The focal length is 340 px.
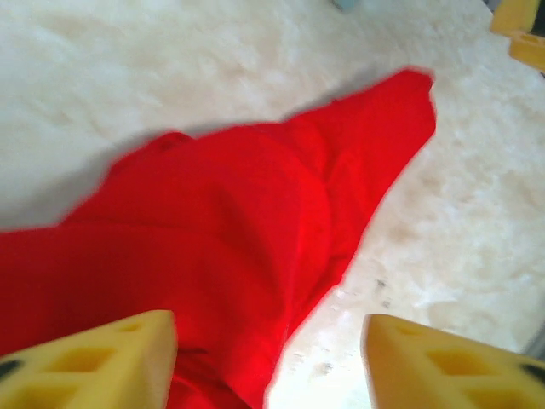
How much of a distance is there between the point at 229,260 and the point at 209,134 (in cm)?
10.3

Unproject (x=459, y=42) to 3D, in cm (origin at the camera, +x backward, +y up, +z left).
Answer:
(-41.1, 20.5, -23.9)

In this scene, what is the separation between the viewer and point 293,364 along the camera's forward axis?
0.245m

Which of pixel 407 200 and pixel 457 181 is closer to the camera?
pixel 407 200

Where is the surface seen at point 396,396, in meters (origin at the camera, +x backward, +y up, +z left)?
(-0.074, -0.042, -0.029)

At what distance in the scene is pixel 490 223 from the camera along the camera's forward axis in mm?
337

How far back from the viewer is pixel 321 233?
0.880 ft

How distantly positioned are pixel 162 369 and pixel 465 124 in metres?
0.400

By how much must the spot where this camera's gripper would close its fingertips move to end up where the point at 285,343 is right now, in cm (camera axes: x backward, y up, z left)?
(-14.9, -6.5, -1.3)

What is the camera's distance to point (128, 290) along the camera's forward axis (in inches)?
7.97

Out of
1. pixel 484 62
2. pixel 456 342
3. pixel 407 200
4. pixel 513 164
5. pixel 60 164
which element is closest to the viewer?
pixel 456 342

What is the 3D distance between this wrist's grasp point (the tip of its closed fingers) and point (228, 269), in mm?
132

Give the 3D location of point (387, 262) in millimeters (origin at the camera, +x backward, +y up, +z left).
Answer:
(-291, -48, -105)

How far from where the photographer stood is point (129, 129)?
0.866 ft

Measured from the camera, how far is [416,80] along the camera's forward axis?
13.70 inches

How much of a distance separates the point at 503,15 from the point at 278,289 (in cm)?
21.2

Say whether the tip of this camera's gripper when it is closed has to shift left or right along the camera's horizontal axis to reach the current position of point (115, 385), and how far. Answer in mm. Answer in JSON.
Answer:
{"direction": "left", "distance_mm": 29}

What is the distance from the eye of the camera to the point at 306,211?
26.5 cm

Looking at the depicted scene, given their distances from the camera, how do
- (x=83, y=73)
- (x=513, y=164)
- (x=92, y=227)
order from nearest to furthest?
(x=92, y=227)
(x=83, y=73)
(x=513, y=164)

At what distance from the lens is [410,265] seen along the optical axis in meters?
0.297

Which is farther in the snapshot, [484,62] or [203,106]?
[484,62]

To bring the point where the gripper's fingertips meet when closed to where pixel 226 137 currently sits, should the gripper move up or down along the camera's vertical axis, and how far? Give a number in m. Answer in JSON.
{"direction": "up", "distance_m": 0.089}

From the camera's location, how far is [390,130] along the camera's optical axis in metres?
0.318

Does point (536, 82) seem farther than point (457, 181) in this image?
Yes

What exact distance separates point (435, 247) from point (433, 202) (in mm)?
45

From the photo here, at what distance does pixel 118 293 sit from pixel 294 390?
141 mm

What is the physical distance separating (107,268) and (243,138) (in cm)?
13.5
